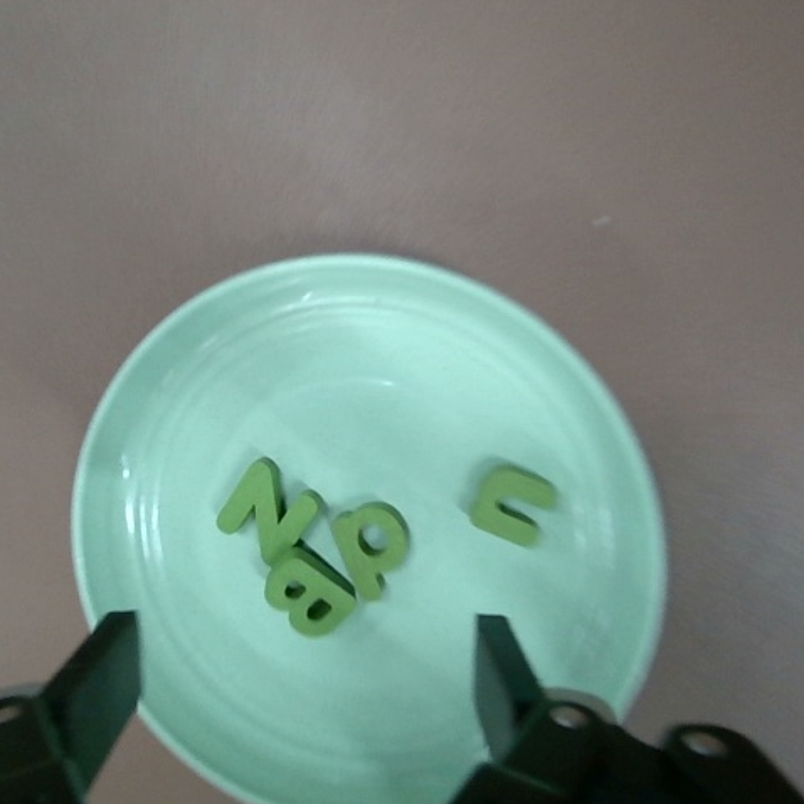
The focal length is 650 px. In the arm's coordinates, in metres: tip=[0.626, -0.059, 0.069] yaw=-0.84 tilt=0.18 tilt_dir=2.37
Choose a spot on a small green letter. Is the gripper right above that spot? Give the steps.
Small green letter: at (365, 562)
Going straight down, the gripper lands at: (354, 564)
Gap right in the picture ≈ 0.005 m
Gap up in the picture ≈ 0.001 m
Picture right, in the arm's axes = (cos(yaw), sin(yaw)) = (cos(-0.84), sin(-0.84)) = (0.667, -0.745)
Picture up, in the arm's axes = (-sin(yaw), cos(yaw)) = (0.745, 0.667)
Move = gap right · picture right + gap up · picture up = 0.005 · (0.667, -0.745) + 0.001 · (0.745, 0.667) = (0.004, -0.003) m
New position = tip + move = (0.626, -0.059) + (0.004, -0.003) = (0.630, -0.062) m
Distance to move = √(0.004² + (-0.003)²) = 0.005 m
Lined up (within 0.02 m)? 0.005 < 0.02, so yes
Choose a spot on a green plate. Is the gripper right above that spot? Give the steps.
Green plate: at (387, 379)
Going straight down, the gripper lands at: (354, 564)
Gap right in the picture ≈ 0.013 m
Gap up in the picture ≈ 0.066 m
Picture right, in the arm's axes = (cos(yaw), sin(yaw)) = (cos(-0.84), sin(-0.84)) = (0.667, -0.745)
Picture up, in the arm's axes = (-sin(yaw), cos(yaw)) = (0.745, 0.667)
Move = gap right · picture right + gap up · picture up = 0.013 · (0.667, -0.745) + 0.066 · (0.745, 0.667) = (0.058, 0.034) m
New position = tip + move = (0.626, -0.059) + (0.058, 0.034) = (0.684, -0.025) m
Distance to move = √(0.058² + 0.034²) = 0.067 m
Lined up (within 0.02 m)? 0.067 ≥ 0.02, so no
